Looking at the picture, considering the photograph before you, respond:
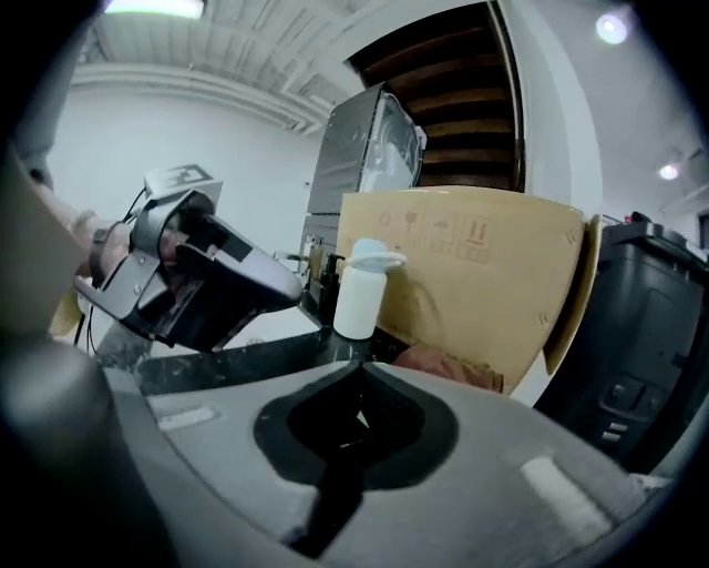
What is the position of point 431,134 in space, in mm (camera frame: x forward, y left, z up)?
(1313, -758, 1471)

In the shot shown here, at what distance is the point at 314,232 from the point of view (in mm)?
1076

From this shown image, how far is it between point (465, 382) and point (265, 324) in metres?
0.364

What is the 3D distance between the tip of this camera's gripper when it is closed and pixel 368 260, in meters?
0.186

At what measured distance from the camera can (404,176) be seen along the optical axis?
0.940 metres

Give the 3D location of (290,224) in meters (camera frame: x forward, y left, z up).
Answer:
(2.490, 1.053, 0.861)

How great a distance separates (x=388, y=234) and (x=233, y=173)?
2.538 meters

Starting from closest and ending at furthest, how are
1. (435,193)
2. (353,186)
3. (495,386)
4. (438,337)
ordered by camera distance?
(495,386), (435,193), (438,337), (353,186)

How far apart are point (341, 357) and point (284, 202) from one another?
8.712 feet

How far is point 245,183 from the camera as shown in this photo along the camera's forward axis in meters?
1.856

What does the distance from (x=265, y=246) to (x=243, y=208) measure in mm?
647

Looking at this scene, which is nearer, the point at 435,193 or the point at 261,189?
the point at 435,193

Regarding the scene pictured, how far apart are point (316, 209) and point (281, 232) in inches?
65.65

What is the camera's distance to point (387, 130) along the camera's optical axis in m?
0.775

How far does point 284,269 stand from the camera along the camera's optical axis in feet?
0.447

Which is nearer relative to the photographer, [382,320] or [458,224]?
[458,224]

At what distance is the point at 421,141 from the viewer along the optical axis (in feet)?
3.321

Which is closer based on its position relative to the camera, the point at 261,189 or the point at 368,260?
the point at 368,260

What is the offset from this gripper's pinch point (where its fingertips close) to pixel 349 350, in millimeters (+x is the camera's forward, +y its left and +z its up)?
(173, 6, -72)

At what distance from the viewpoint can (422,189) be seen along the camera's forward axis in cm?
28.0

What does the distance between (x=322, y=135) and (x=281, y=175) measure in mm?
1036

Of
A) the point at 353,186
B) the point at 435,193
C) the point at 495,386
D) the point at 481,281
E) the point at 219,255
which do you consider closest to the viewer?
the point at 219,255

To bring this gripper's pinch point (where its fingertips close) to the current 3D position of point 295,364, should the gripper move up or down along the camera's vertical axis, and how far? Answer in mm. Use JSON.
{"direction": "down", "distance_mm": 70}

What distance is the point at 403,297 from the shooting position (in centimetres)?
34.1

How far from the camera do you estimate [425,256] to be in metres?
0.294

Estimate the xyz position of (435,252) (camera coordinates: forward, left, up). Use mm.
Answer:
(280, -140, 47)

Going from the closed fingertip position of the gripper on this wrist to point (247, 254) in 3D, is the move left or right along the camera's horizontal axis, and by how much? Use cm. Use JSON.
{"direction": "left", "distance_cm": 7.8}
